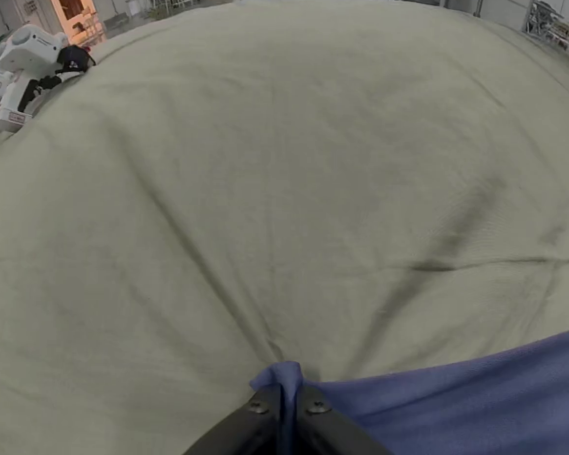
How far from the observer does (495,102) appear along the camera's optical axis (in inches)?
7.70

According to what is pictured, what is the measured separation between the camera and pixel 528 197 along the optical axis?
0.419 ft

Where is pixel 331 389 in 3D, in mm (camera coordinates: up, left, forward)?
(-59, -17, 88)

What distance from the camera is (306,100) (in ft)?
0.623

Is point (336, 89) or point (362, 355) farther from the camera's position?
point (336, 89)

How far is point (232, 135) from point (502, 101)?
25.3cm

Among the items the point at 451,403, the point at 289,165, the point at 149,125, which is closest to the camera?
the point at 451,403

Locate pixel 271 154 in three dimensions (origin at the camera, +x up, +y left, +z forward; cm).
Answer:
(4.2, 0.7, 15.6)

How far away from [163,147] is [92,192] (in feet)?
0.188

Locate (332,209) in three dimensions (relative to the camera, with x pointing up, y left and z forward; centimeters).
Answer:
(0.9, -2.3, 12.9)

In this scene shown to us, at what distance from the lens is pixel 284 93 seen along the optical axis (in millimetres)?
199

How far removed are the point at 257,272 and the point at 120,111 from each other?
230 millimetres

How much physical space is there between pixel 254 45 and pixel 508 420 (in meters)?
0.388

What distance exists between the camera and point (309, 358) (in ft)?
0.295

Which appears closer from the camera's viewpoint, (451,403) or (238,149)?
(451,403)

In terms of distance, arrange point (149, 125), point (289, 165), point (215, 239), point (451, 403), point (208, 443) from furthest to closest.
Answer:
1. point (149, 125)
2. point (289, 165)
3. point (215, 239)
4. point (451, 403)
5. point (208, 443)

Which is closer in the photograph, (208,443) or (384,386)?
(208,443)

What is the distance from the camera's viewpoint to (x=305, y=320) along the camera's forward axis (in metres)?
0.099

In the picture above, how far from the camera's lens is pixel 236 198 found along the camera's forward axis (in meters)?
0.137

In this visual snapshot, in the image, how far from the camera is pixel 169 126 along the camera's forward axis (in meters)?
0.189

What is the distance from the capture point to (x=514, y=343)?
0.083 meters

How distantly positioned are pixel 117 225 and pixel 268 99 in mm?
136

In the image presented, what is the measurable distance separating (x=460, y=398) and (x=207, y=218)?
0.139 m
